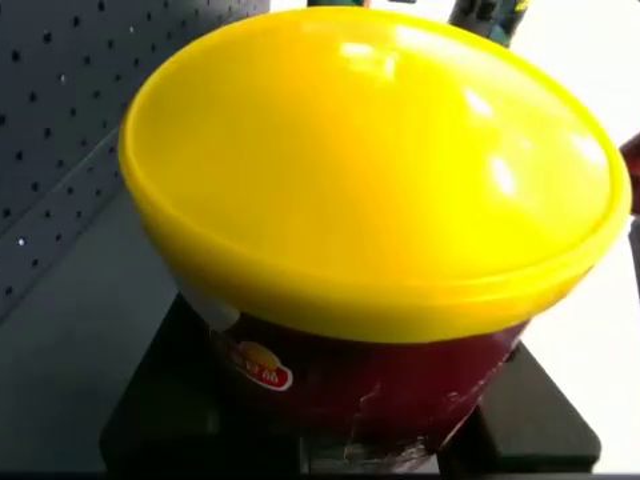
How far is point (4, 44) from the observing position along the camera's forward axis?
8.86 inches

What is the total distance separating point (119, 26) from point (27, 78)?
8.9cm

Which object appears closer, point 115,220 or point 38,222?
point 38,222

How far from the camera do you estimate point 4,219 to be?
0.840ft

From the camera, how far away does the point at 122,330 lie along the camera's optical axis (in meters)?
0.276

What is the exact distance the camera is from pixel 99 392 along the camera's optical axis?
0.248 metres

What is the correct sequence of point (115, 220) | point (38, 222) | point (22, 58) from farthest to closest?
point (115, 220), point (38, 222), point (22, 58)

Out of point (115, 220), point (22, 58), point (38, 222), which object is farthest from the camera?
point (115, 220)

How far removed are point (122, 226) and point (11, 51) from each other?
13.9 centimetres

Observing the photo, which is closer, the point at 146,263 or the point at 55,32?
the point at 55,32

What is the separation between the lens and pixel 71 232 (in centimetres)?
31.4

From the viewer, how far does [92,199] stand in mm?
329

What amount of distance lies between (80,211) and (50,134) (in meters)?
0.067

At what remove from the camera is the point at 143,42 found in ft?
1.095

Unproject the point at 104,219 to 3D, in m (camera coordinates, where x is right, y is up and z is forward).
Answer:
(-0.171, 0.016, 0.336)

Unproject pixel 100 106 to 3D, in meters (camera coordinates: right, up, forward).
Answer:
(-0.160, 0.098, 0.309)

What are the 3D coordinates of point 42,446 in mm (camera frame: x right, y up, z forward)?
(-151, -112, 225)

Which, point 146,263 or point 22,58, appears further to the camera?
point 146,263

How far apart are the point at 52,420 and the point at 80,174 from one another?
0.170 m

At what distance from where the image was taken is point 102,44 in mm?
293

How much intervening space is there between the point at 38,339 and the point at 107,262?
0.229 feet

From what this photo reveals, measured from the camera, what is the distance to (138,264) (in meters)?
0.310

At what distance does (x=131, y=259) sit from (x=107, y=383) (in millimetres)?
95
